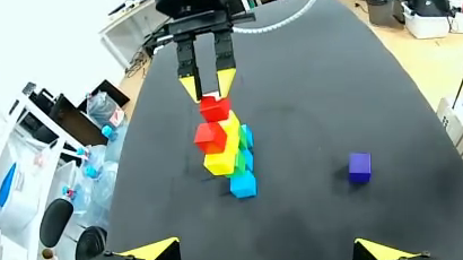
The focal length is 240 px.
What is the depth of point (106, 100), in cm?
176.6
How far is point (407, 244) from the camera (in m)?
0.256
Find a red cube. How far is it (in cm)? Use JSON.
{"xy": [210, 138], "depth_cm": 29.1}
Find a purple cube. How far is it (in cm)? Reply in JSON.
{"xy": [360, 162], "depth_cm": 30.8}
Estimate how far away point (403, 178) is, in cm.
30.3
